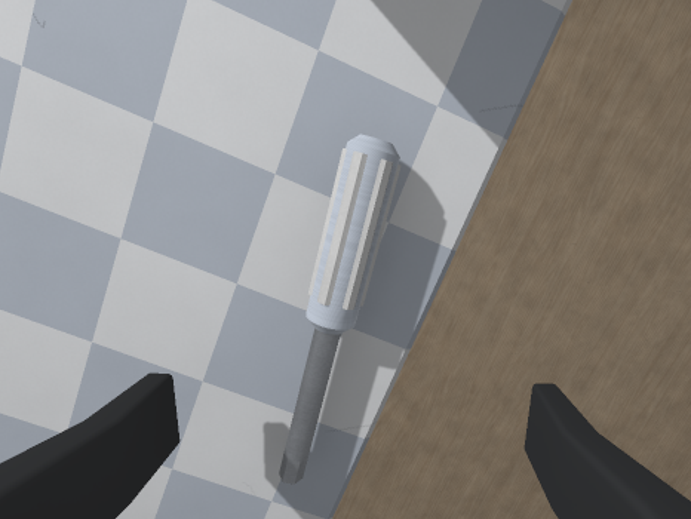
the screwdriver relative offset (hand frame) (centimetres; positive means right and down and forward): (-0.4, -4.0, 0.8)
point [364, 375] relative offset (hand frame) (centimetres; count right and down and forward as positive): (0.1, 0.0, 2.3)
